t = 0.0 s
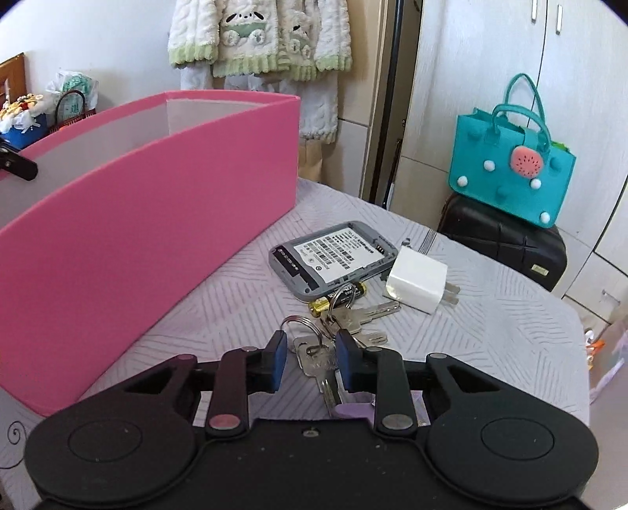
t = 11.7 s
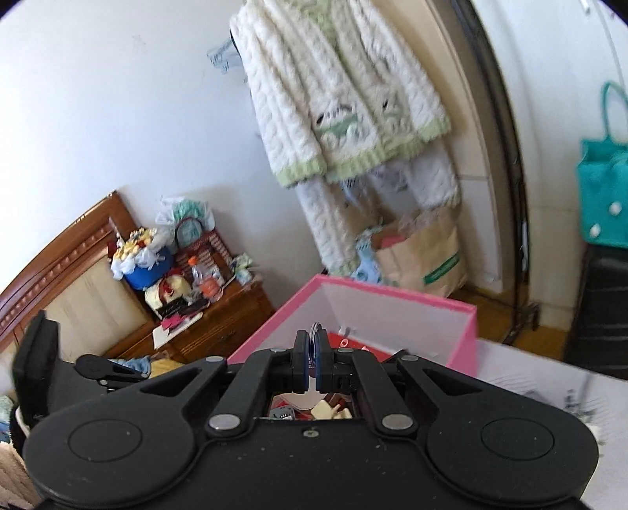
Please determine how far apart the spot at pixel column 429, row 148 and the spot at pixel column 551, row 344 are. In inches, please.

33.0

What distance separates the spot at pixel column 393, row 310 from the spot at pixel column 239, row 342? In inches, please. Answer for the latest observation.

34.3

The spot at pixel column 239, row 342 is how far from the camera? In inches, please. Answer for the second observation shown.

41.9

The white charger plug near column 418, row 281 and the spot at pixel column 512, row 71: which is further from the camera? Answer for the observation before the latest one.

spot at pixel column 512, row 71

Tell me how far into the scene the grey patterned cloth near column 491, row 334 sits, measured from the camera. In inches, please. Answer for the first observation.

7.3

